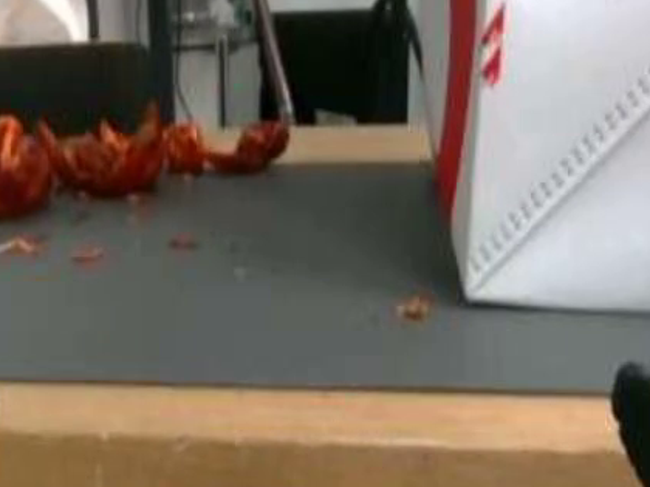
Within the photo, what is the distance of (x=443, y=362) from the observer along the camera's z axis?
27.8cm

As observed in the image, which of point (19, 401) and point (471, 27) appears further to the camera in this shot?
point (471, 27)

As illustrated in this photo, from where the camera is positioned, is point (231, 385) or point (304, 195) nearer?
point (231, 385)

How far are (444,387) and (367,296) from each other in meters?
0.091

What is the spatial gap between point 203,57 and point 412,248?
162.5 centimetres

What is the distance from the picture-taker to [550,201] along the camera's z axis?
31.7 centimetres

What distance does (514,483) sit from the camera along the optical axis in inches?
8.96

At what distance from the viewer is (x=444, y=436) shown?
0.759 ft

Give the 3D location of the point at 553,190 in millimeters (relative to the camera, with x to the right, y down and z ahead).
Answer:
(90, -15, 317)

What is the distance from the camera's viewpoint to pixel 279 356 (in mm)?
284

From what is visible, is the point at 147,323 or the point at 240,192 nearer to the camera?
the point at 147,323

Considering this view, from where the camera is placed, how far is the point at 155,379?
26.3 centimetres

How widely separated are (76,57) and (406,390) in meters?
0.628

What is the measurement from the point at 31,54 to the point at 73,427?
620mm

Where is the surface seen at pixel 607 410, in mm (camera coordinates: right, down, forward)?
(89, 41, 249)

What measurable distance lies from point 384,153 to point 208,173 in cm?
16.7

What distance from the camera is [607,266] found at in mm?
320

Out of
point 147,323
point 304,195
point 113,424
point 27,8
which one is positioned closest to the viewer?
point 113,424

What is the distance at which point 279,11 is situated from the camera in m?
2.886

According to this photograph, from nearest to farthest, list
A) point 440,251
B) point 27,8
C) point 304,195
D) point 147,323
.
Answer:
point 147,323 → point 440,251 → point 304,195 → point 27,8

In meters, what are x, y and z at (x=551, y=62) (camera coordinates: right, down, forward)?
(0.087, -0.051, 0.310)

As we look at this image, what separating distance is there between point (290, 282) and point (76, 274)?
0.112 m

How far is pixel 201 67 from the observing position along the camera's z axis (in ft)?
6.423
